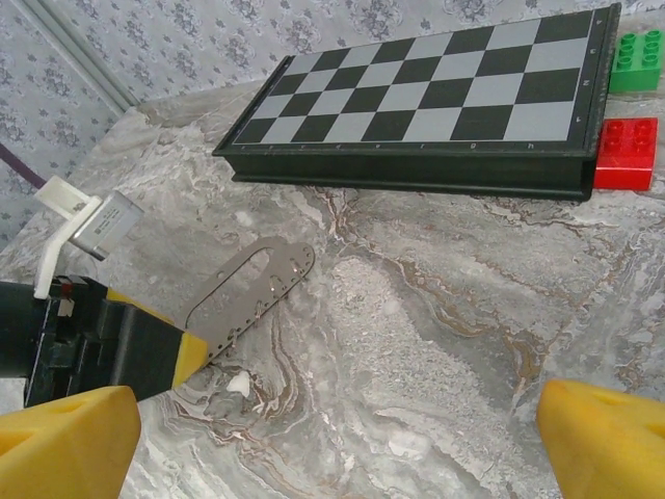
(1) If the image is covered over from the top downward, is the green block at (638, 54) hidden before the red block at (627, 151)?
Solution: Yes.
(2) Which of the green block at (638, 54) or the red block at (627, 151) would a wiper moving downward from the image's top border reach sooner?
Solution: The green block.
